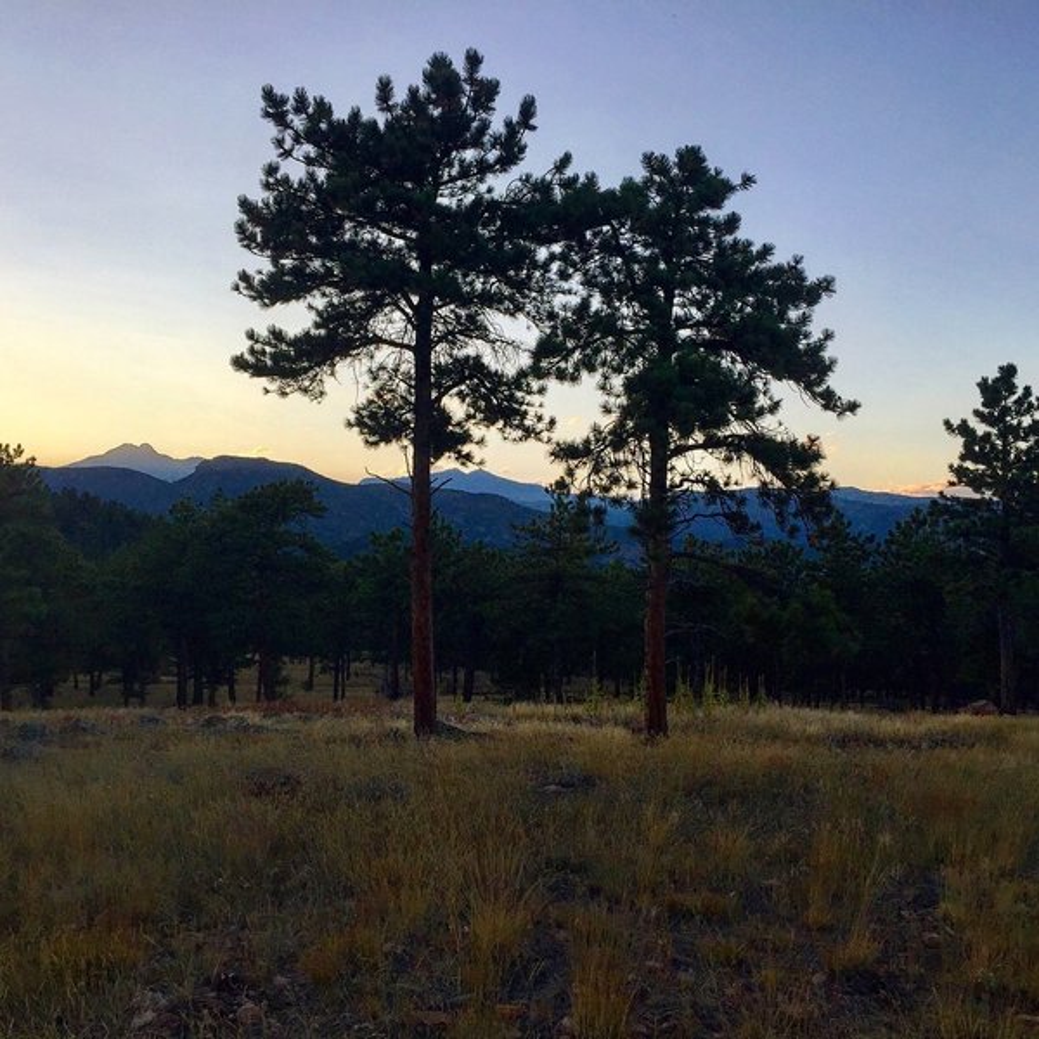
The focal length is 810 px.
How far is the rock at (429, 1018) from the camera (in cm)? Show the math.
Opposite edges: (410, 1019), (453, 1019)
Physical size ≈ 22.8 cm
Apparent size = 453 − 410 = 43 px
Depth = focal length × physical size / apparent size = 810 × 22.8 / 43 = 429.5 cm
